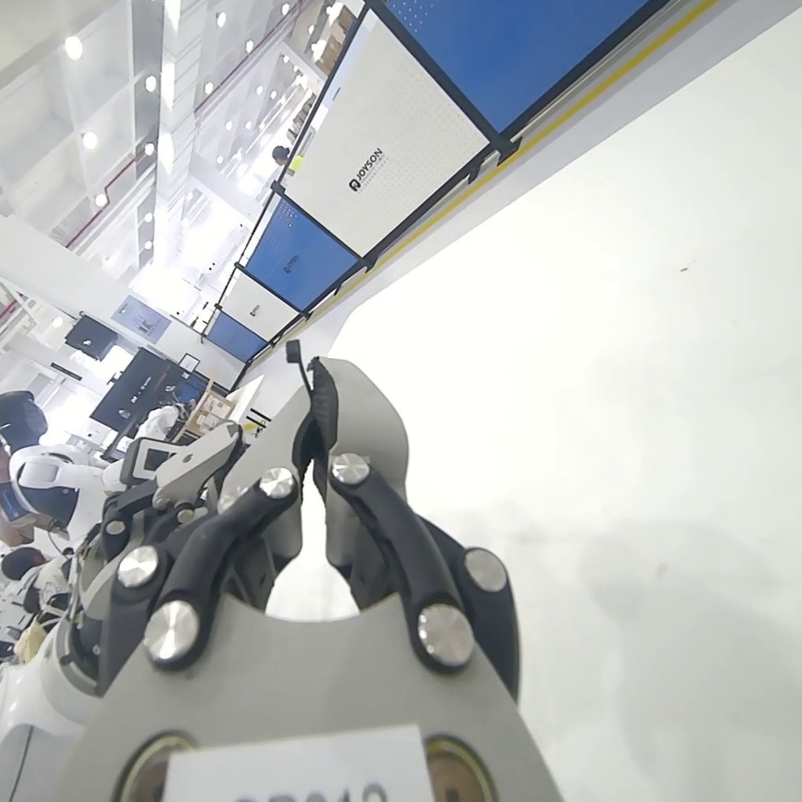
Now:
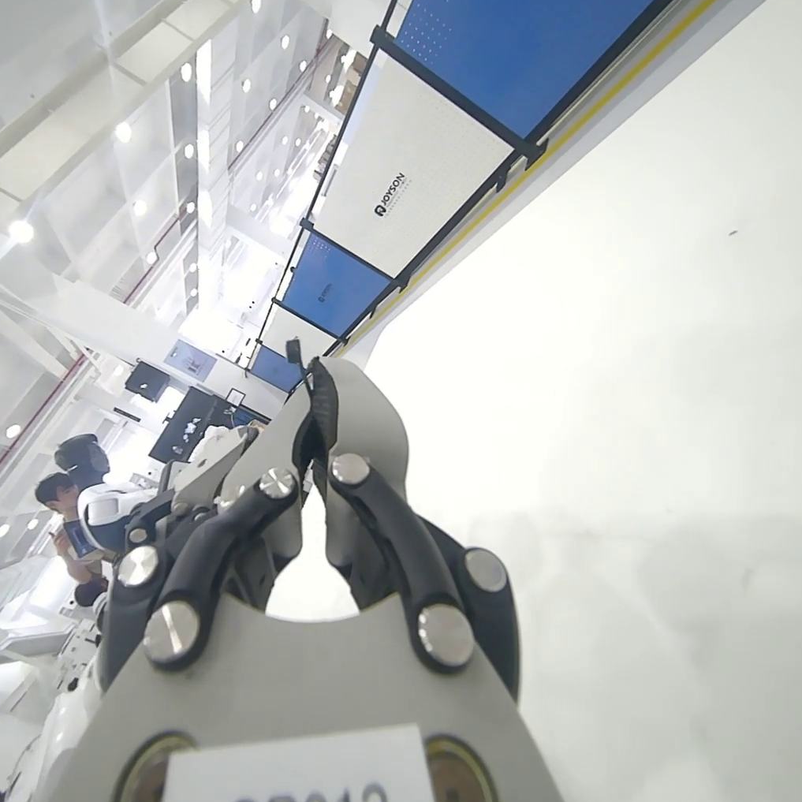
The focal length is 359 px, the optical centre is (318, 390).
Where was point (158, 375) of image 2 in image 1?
[105, 332]
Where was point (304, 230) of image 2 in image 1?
[275, 194]
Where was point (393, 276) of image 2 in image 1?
[361, 255]
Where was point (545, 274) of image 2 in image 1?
[516, 278]
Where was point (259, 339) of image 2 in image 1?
[218, 304]
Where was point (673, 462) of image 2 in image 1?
[615, 471]
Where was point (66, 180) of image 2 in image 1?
[0, 93]
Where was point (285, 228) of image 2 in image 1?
[253, 188]
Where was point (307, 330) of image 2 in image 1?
[270, 300]
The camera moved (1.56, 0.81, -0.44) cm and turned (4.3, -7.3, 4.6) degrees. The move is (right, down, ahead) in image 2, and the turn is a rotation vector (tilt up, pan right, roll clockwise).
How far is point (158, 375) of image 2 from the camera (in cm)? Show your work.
In image 1: (105, 332)
Lens distortion: small
Corrected for the turn = (105, 332) rotated by (-4.3, 7.3, -4.6) degrees = (161, 376)
Disparity in x = 161 − 158 = 3 px, too small to triangulate
Depth ≈ 528.9 cm
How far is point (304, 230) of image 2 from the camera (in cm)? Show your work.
In image 1: (275, 194)
Lens distortion: small
Corrected for the turn = (275, 194) rotated by (-4.3, 7.3, -4.6) degrees = (308, 231)
Disparity in x = 308 − 304 = 4 px, too small to triangulate
Depth ≈ 313.5 cm
